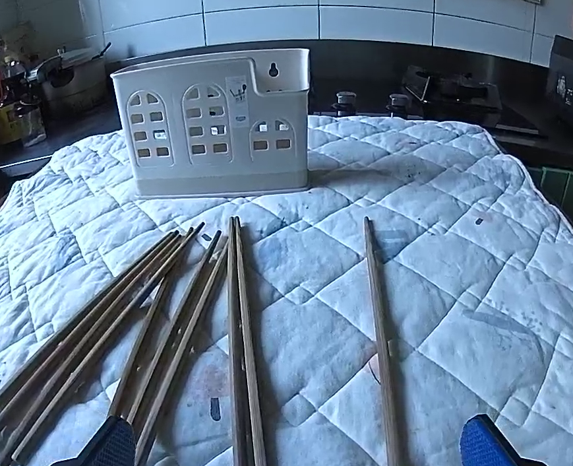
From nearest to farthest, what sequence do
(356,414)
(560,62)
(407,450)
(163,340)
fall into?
(407,450) < (356,414) < (163,340) < (560,62)

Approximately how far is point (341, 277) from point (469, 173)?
0.27 meters

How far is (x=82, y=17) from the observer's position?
3.409 feet

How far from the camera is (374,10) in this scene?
101.7 centimetres

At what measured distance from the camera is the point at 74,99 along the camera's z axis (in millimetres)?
974

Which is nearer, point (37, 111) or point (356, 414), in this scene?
point (356, 414)

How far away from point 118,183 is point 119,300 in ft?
0.82

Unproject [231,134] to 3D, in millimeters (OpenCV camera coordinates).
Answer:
(-52, -96, 384)

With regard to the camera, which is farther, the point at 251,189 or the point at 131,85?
the point at 251,189

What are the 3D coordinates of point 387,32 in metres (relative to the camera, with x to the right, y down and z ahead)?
(0.280, -0.589, 1.047)

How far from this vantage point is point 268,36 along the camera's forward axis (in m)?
1.08

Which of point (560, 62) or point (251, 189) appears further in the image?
point (560, 62)

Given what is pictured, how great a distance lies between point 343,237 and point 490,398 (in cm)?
18.2

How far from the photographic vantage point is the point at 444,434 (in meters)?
0.18

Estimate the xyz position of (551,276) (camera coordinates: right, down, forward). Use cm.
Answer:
(21.9, 2.7, 28.4)

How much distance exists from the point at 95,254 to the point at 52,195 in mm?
206

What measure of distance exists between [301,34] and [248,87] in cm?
84.3

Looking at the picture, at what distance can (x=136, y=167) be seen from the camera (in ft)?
1.35

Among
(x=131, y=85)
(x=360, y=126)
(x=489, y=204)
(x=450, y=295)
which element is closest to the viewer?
(x=450, y=295)

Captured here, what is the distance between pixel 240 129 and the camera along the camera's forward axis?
1.249ft

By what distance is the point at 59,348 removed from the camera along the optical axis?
0.23m

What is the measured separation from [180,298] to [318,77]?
0.98 meters

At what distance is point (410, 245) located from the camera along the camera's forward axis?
1.071 feet
